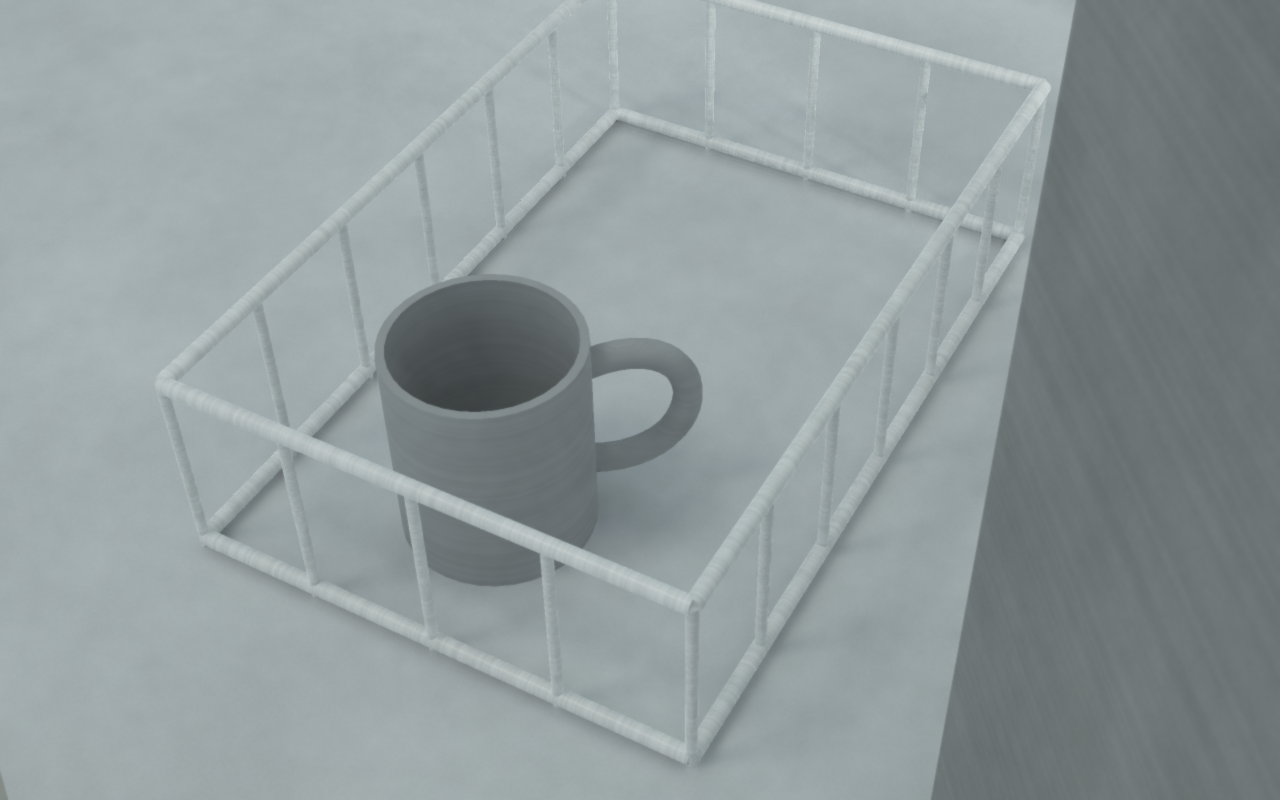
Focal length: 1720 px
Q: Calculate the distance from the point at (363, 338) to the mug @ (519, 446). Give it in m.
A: 0.124
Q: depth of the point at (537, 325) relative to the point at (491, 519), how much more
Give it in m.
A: 0.082
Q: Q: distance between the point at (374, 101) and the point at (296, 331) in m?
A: 0.153
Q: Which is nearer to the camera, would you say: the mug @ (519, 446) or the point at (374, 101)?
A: mug @ (519, 446)
